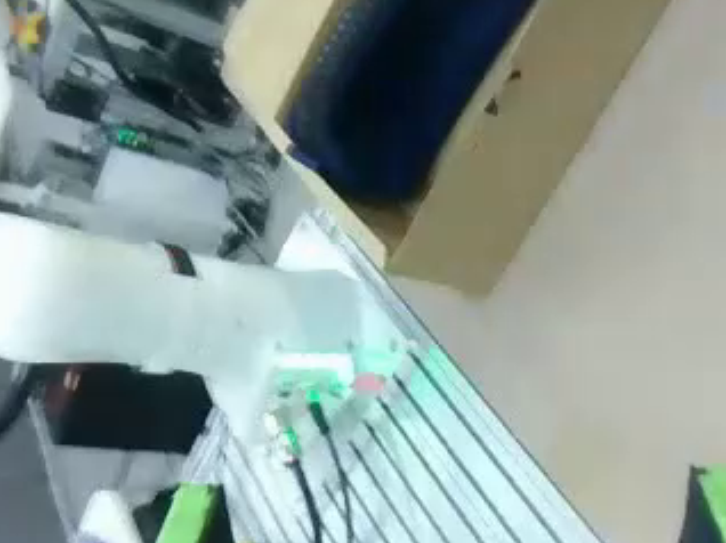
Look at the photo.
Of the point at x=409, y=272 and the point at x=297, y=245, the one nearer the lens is the point at x=409, y=272.
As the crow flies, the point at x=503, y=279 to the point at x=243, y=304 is 31 cm.
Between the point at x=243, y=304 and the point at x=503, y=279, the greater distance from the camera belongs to the point at x=243, y=304.
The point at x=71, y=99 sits 207 cm from the camera.
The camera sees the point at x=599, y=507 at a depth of 42 cm.
